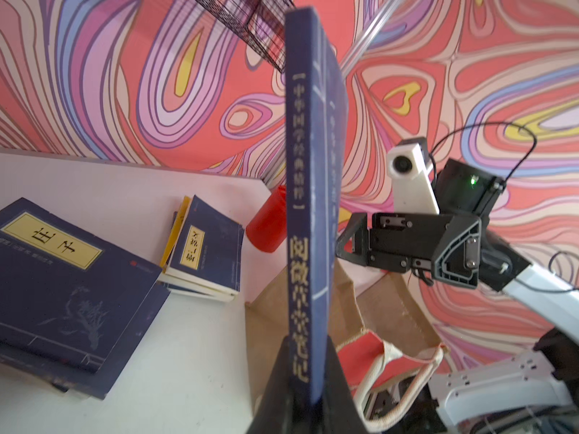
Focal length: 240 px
Estimate depth: the navy book at pixel [305, 225].
Answer:
approx. 0.059 m
Camera-to-canvas bag at pixel [385, 312] range?
Answer:
approx. 0.514 m
Which is nearer to us in this shot, the red pen cup at pixel [266, 225] or the point at [299, 402]?
Answer:
the point at [299, 402]
